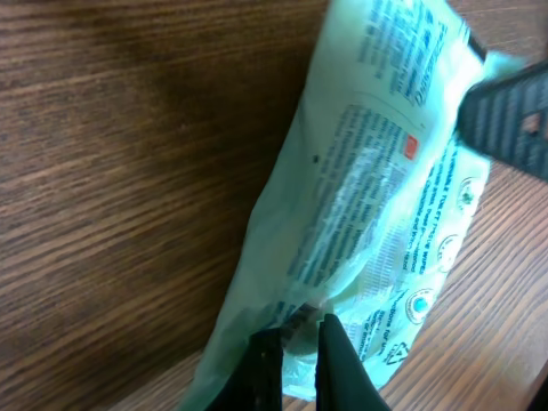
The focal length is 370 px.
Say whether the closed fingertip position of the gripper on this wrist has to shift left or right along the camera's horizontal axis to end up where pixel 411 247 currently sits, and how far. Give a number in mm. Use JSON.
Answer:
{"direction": "right", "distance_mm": 34}

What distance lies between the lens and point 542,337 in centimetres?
28.1

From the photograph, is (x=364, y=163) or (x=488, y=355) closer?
(x=364, y=163)

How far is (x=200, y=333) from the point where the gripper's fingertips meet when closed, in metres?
0.026

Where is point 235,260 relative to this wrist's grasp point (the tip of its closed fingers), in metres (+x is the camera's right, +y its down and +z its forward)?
(-0.016, -0.019, 0.008)

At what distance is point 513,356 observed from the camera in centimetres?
24.9

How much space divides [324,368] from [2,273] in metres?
0.064

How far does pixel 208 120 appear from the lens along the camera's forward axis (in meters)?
0.091

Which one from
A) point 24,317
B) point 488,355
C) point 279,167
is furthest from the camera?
point 488,355

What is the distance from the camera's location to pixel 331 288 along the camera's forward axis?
0.295 feet

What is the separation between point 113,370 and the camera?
3.49 inches

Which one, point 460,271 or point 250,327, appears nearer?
point 250,327

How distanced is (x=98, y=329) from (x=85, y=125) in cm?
4.5

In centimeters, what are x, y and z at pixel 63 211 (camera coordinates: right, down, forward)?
(-4.2, 0.1, 7.7)

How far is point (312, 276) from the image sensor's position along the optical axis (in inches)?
3.40

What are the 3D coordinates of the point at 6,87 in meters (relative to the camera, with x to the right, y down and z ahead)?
(-0.048, -0.021, 0.069)

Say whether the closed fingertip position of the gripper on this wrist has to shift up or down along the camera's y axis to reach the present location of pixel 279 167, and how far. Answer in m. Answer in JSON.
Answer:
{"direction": "up", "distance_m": 0.044}

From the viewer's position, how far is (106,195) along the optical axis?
8.1 cm

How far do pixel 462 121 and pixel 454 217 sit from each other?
2.9cm

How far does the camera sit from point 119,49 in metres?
0.078

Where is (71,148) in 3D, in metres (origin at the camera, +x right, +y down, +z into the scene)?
(-0.040, -0.011, 0.076)

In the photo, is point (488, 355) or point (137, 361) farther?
point (488, 355)

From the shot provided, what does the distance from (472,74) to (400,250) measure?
53 millimetres

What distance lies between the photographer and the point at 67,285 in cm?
8.0

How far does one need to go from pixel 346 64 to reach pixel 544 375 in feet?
1.174

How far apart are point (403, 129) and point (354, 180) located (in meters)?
0.018

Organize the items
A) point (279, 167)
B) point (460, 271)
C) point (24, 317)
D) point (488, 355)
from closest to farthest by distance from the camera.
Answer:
point (24, 317), point (279, 167), point (460, 271), point (488, 355)
